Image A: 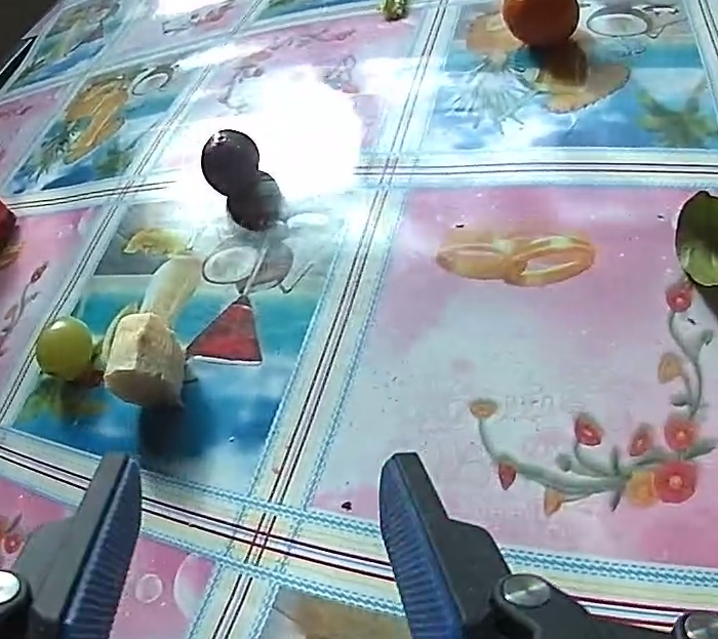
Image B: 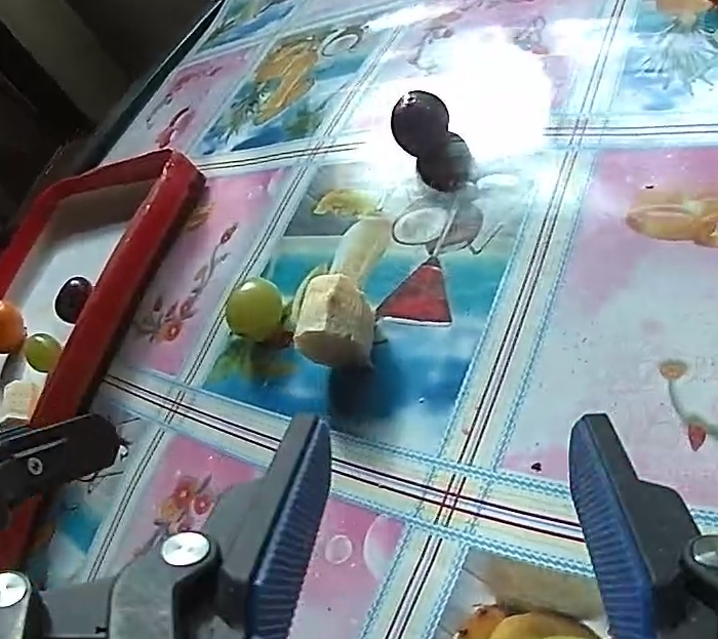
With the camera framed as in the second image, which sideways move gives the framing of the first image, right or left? Right
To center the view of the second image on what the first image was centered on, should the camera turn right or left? Right
